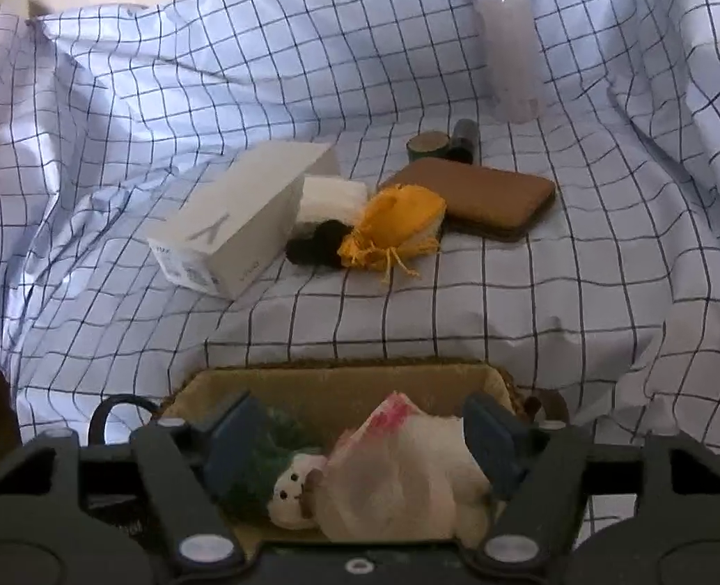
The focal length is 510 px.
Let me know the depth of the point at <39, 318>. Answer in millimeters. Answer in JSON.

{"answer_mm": 500}

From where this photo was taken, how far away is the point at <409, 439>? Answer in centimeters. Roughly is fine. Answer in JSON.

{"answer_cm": 29}

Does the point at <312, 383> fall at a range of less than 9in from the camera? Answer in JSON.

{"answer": false}

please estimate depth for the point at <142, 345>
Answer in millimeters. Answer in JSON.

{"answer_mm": 415}

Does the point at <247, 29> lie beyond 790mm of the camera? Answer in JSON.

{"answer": false}

